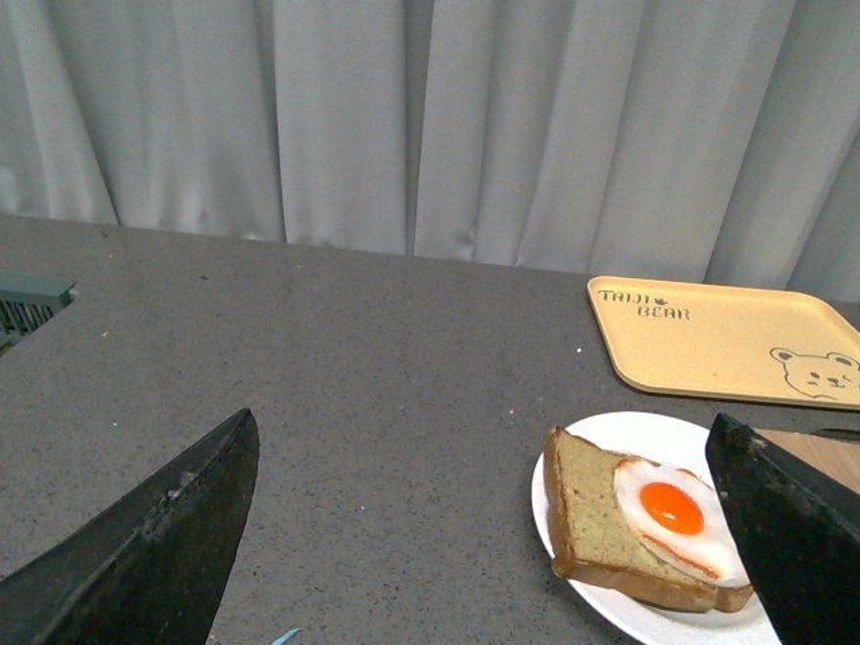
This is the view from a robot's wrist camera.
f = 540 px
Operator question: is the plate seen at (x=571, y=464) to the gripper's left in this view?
No.
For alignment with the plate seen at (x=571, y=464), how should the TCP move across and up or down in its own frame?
Right: 0.092 m and down: 0.208 m.
